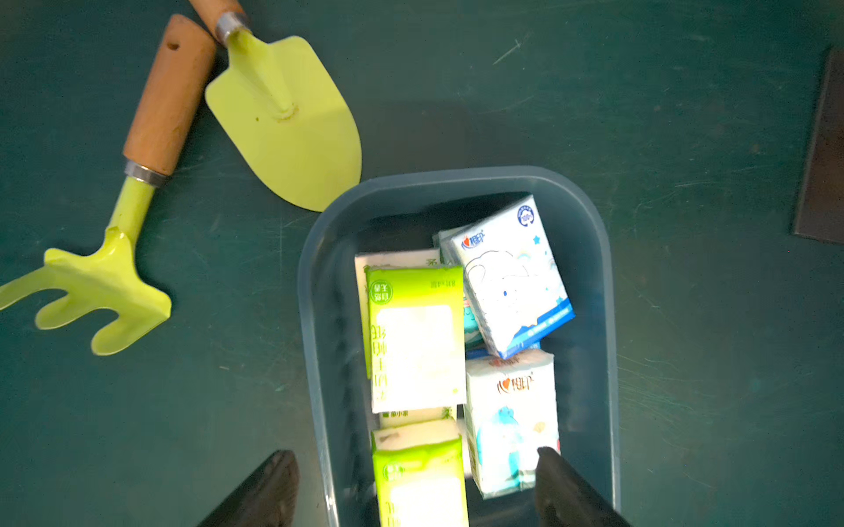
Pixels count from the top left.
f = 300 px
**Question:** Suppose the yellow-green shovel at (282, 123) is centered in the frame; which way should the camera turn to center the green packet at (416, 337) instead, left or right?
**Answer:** Right

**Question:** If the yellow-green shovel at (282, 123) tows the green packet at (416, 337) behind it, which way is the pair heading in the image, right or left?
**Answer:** Left

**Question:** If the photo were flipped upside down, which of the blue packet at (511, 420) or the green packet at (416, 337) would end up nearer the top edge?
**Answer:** The blue packet

